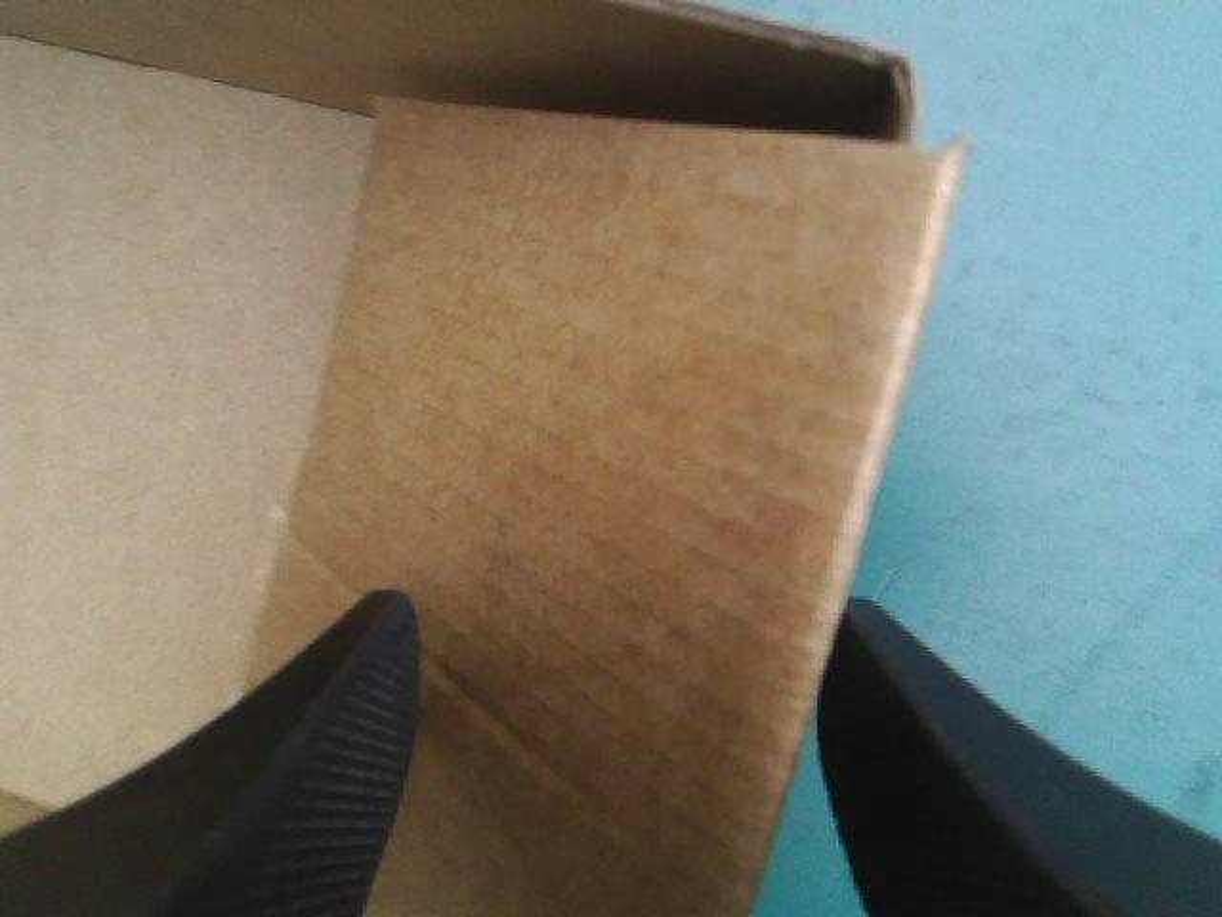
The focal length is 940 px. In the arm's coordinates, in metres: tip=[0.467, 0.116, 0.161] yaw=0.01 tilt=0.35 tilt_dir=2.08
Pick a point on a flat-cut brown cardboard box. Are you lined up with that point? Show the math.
Flat-cut brown cardboard box: pixel (617, 352)
Going straight down, the gripper lands at: (619, 662)
Error right in the image ≈ -0.001 m
Error up in the image ≈ 0.040 m
Image right, in the arm's axes = (cos(yaw), sin(yaw)) = (cos(0.01), sin(0.01)) = (1.000, 0.010)
Image up, in the arm's axes = (-sin(yaw), cos(yaw)) = (-0.010, 1.000)
Move = error right × image right + error up × image up = -0.001 × (1.000, 0.010) + 0.040 × (-0.010, 1.000) = (-0.001, 0.040) m
Goal = tip + move = (0.467, 0.116) + (-0.001, 0.040) = (0.466, 0.156) m
Distance to move = √((-0.001)² + 0.040²) = 0.040 m
Lined up (within 0.02 m)? 0.040 ≥ 0.02, so no
